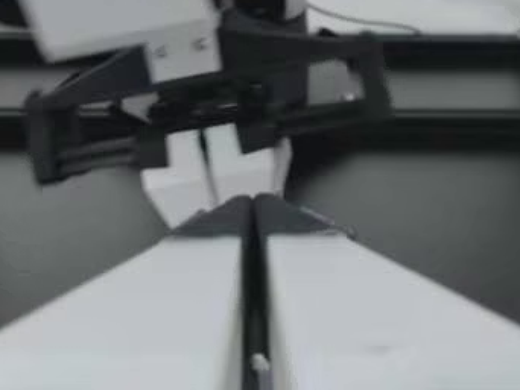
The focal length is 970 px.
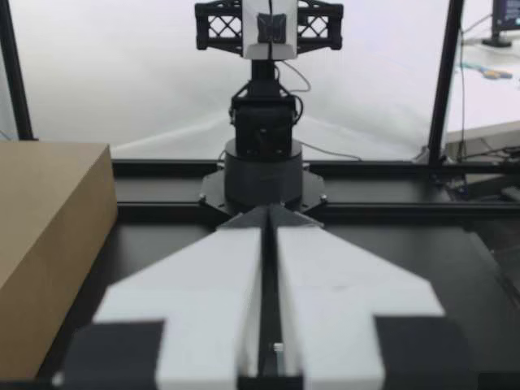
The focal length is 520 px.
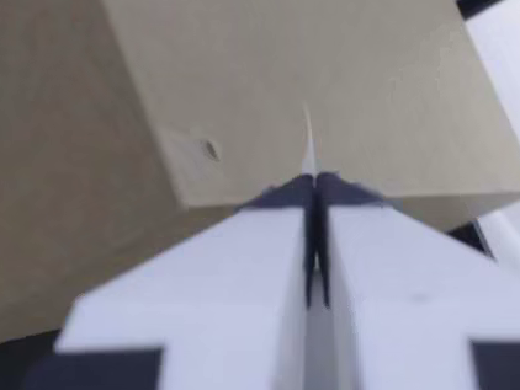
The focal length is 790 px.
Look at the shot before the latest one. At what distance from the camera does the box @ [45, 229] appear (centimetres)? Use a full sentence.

The box @ [45, 229] lies at roughly 52.9 centimeters from the camera.

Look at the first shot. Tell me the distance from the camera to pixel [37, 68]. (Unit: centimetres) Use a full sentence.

From where the picture was taken, pixel [37, 68] is about 89.4 centimeters away.

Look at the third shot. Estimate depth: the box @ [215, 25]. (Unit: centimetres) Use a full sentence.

The photo places the box @ [215, 25] at a depth of 24.1 centimeters.

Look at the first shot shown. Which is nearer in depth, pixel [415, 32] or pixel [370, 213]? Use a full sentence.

Between pixel [370, 213] and pixel [415, 32], the nearer to the camera turns out to be pixel [370, 213].

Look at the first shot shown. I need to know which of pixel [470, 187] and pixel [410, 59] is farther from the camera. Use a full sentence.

As for pixel [470, 187] and pixel [410, 59], the farther away is pixel [410, 59].

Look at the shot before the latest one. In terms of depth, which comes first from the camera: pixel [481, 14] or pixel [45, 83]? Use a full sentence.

Looking at pixel [481, 14] and pixel [45, 83], the camera sits closer to pixel [45, 83].

